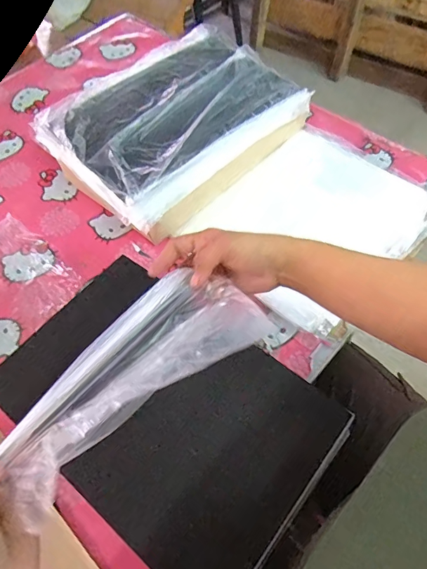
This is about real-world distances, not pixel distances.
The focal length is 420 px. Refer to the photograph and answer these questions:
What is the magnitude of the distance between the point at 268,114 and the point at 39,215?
425 millimetres

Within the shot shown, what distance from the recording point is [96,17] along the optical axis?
1.571 m

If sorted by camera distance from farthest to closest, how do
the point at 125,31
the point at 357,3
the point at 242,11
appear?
the point at 242,11 → the point at 357,3 → the point at 125,31

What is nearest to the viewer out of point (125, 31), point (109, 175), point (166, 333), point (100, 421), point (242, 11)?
point (100, 421)

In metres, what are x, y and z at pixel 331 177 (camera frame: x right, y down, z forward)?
(0.212, -0.193, 0.762)

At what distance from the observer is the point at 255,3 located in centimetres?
199.9

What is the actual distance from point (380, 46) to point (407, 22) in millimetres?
140

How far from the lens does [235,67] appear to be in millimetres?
748

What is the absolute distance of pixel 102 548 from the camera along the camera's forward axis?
0.464 meters

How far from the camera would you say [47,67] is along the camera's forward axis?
3.042 feet

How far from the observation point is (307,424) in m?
0.499

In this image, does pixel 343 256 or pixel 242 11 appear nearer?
pixel 343 256

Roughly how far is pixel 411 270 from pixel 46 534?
1.511ft

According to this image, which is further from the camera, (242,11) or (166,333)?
(242,11)

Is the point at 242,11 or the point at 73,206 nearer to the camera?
the point at 73,206

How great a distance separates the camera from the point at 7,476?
36.4 centimetres

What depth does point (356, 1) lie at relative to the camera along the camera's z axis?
1770mm

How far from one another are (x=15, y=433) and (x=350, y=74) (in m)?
2.144

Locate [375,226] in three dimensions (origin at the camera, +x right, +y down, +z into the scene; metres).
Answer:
(0.276, -0.099, 0.721)

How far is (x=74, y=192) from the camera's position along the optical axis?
756 mm

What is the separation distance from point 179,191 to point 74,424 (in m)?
0.380

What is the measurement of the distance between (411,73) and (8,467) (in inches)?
84.05

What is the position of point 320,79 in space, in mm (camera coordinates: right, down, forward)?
(537, -1029, 2120)
